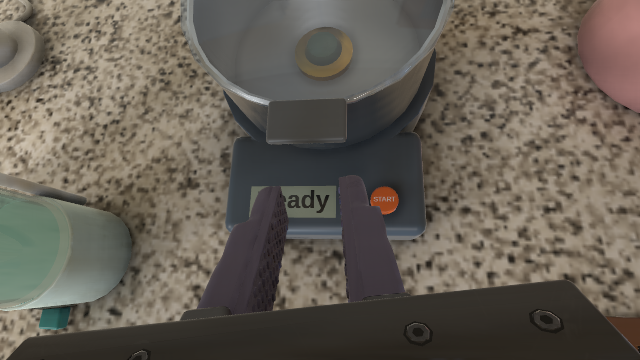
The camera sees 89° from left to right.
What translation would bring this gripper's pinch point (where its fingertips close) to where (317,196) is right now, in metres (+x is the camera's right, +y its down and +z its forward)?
(0.002, 0.002, 0.072)

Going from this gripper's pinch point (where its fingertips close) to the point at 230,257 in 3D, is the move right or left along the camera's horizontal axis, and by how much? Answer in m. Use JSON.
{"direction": "left", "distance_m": 0.025}

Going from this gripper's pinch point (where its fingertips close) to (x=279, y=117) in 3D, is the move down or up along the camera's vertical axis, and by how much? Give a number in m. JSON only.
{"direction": "up", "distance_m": 0.040}

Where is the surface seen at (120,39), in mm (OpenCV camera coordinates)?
(-205, -145, 337)

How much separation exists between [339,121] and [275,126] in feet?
0.10

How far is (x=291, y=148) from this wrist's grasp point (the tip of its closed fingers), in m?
0.09

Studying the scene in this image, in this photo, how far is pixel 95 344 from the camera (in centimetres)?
6.4

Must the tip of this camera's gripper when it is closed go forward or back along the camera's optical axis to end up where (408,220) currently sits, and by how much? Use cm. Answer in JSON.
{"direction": "forward", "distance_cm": 6.0}

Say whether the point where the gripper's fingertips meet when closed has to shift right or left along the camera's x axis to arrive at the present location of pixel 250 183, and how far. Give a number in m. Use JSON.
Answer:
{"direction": "left", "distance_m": 0.046}

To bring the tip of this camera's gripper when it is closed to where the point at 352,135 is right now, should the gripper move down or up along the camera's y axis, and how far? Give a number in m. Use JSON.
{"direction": "up", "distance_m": 0.038}

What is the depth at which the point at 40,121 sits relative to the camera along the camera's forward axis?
1.051 feet

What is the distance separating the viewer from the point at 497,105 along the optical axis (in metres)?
0.27

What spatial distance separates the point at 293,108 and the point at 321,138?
0.86 inches

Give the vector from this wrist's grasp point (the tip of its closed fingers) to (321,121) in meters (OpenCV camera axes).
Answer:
(0.004, -0.038, 0.008)

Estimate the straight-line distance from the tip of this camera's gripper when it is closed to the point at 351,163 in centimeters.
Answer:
8.2

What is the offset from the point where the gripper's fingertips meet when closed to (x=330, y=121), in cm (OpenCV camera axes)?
(0.8, -3.8, 0.7)

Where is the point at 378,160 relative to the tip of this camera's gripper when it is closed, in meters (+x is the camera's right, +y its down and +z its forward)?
(0.044, -0.023, 0.074)

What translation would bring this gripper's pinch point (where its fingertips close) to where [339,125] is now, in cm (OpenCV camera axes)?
(1.3, -3.6, 0.6)

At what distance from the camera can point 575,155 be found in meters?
0.25

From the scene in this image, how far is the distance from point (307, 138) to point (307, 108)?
1.6 centimetres
